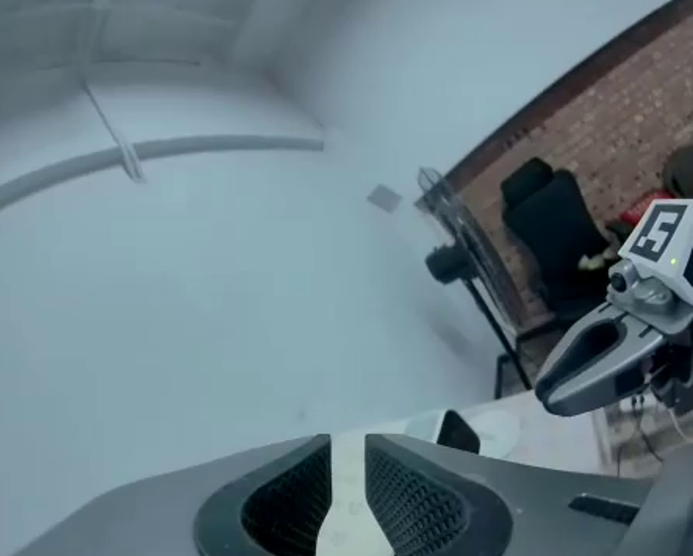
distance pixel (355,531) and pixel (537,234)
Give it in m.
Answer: 1.66 m
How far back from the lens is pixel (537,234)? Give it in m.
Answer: 1.23 m
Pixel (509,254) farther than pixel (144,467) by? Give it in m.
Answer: 1.21 m
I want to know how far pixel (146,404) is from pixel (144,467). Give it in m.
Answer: 0.14 m
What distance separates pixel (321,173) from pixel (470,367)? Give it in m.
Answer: 1.50 m
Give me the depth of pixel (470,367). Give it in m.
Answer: 1.30 m
